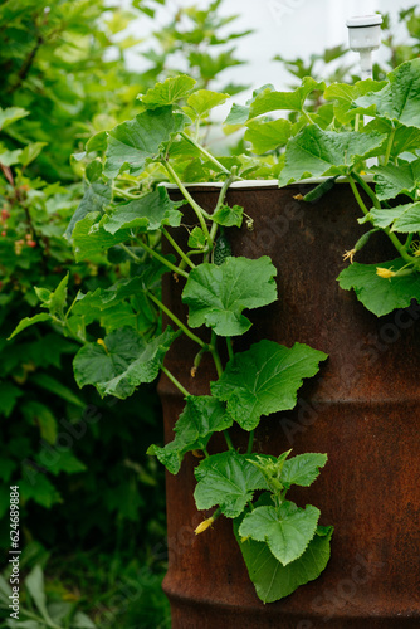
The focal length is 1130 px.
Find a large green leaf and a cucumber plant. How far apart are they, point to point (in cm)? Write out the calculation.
Large green leaf: pixel (265, 380), depth ≈ 153.3 cm
Cucumber plant: pixel (214, 306), depth ≈ 152.7 cm
Difference across the image ≈ 12.2 cm
Depth difference = 153.3 - 152.7 = 0.6 cm
Distance = √(difference across the image² + depth difference²) = √(12.2² + 0.6²) = 12.2 cm
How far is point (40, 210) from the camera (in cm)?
198.7
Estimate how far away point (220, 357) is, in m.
1.610
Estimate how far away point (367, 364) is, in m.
1.533
